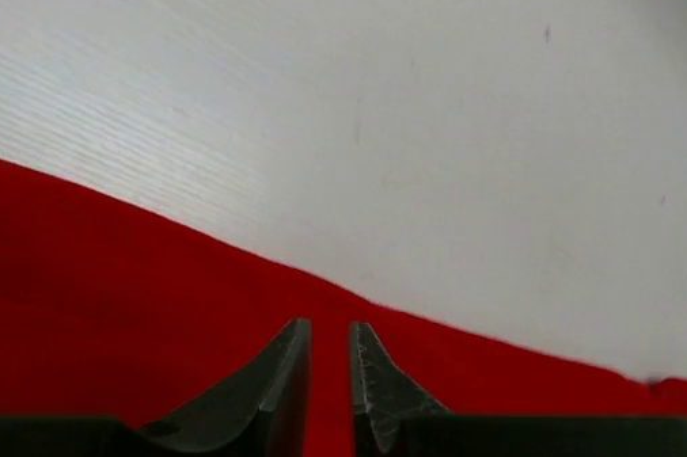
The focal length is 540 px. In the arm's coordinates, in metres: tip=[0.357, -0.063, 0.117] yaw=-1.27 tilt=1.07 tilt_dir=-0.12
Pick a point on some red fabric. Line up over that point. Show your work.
Red fabric: at (72, 301)
Where the gripper would land: (195, 319)
Offset right in the image ≈ -0.050 m
Offset up in the image ≈ 0.008 m
Image right, in the arm's axes = (cos(yaw), sin(yaw)) = (cos(-1.27), sin(-1.27)) = (0.296, -0.955)
Image up, in the arm's axes = (-sin(yaw), cos(yaw)) = (0.955, 0.296)
Move = offset right × image right + offset up × image up = -0.050 × (0.296, -0.955) + 0.008 × (0.955, 0.296) = (-0.007, 0.050) m
New position = tip + move = (0.357, -0.063) + (-0.007, 0.050) = (0.350, -0.013) m
Distance to move = √((-0.007)² + 0.050²) = 0.050 m
Already lined up (within 0.02 m)? 0.050 ≥ 0.02, so no
